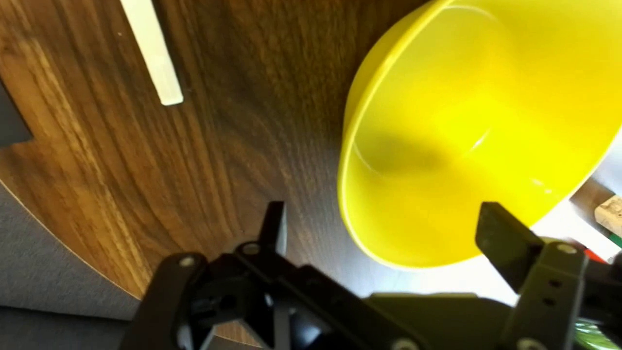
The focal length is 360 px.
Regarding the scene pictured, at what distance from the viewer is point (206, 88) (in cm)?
18.3

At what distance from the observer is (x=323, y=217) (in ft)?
0.862

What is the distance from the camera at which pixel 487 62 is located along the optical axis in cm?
22.5

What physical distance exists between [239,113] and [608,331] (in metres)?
0.179

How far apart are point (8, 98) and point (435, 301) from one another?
188mm

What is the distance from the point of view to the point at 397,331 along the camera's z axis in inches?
2.85

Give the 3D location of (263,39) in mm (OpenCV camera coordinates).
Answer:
(-25, -69, 179)

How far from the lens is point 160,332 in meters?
0.080

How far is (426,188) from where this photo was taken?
249 mm

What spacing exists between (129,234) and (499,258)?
200mm

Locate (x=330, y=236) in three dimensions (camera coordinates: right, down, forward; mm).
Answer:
(13, 47, 277)

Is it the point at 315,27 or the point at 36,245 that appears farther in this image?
the point at 36,245

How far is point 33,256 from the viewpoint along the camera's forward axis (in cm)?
90.4

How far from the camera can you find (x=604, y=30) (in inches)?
7.07

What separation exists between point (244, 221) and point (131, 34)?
129 millimetres

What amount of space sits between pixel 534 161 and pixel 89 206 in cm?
27.2

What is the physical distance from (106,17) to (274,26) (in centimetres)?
7.4

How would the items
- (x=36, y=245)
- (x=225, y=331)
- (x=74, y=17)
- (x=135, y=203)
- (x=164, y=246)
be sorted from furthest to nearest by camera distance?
1. (x=36, y=245)
2. (x=225, y=331)
3. (x=164, y=246)
4. (x=135, y=203)
5. (x=74, y=17)

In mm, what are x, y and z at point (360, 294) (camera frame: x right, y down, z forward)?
(44, 112, 336)

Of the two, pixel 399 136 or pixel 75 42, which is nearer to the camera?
pixel 75 42

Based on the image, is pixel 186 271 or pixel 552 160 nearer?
pixel 186 271

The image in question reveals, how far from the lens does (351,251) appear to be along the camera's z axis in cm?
29.5

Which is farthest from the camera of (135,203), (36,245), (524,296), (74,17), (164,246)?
(36,245)
